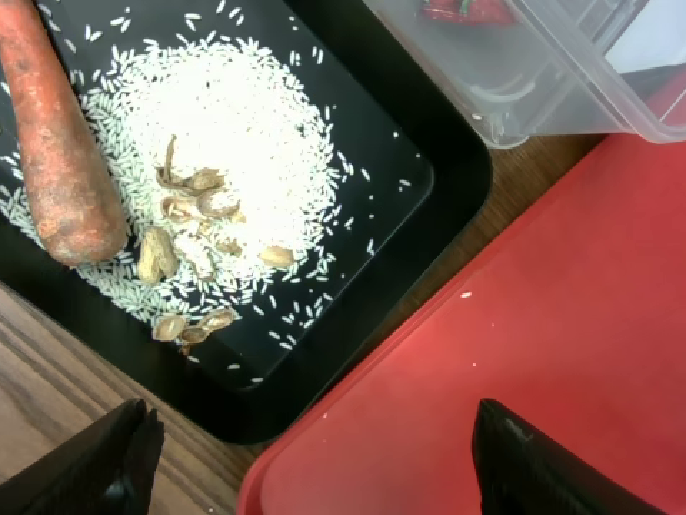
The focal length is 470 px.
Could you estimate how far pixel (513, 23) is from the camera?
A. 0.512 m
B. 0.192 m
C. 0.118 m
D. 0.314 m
B

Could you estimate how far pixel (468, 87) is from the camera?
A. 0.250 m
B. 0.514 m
A

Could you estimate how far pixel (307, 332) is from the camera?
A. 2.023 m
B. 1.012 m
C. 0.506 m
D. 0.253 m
D

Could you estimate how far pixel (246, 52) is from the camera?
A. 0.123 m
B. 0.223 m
B

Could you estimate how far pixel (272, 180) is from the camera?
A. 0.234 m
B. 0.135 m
A

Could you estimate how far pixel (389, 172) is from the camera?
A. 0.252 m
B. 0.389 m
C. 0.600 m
A

